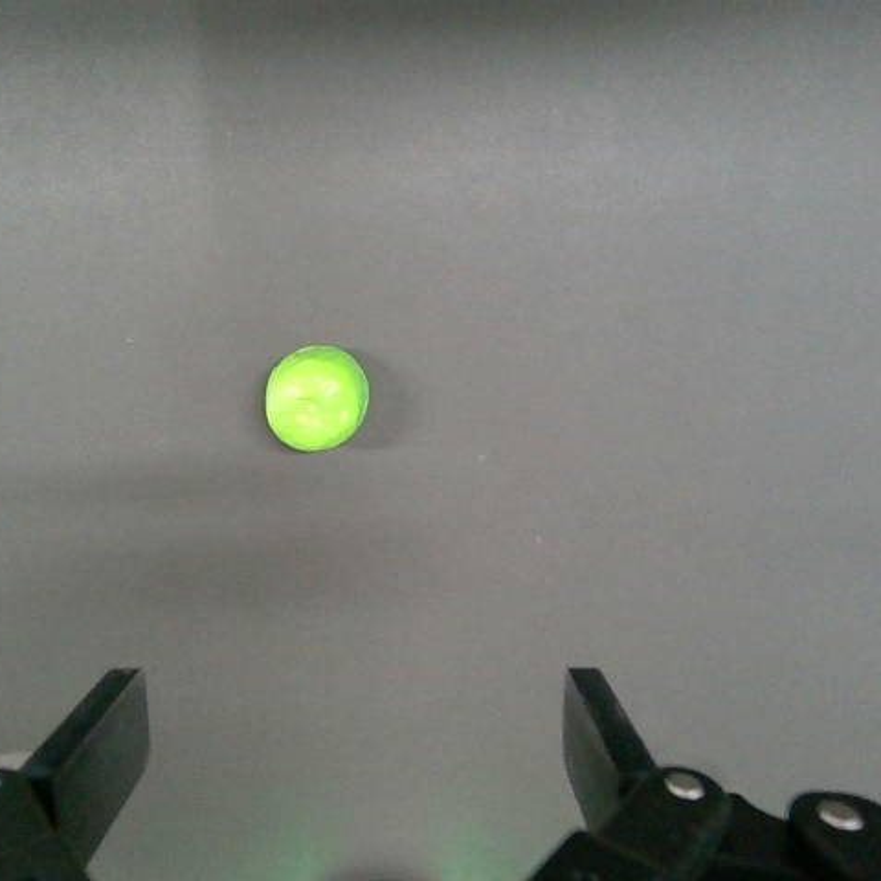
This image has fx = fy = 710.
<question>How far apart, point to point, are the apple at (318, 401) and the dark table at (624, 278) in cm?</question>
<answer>25.2 cm.</answer>
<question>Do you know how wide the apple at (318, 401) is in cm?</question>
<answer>7.5 cm.</answer>
